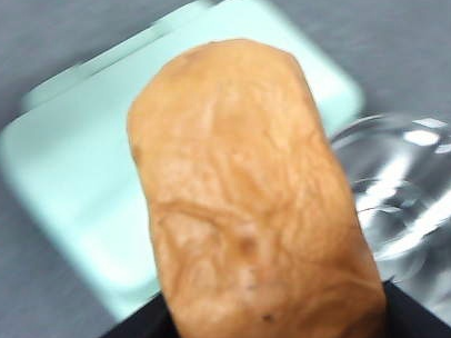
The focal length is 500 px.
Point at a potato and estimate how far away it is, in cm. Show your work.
Location: (253, 226)
Endpoints: (156, 263), (351, 196)
Size in pixels = sqrt((351 - 156)^2 + (263 - 196)^2) = 206 px
Actual size ≈ 4.5 cm
Depth = focal length * actual size / size in pixels = 500 * 4.5 / 206 = 10.9 cm
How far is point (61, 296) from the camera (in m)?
0.409
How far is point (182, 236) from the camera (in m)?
0.105
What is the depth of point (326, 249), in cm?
10.6
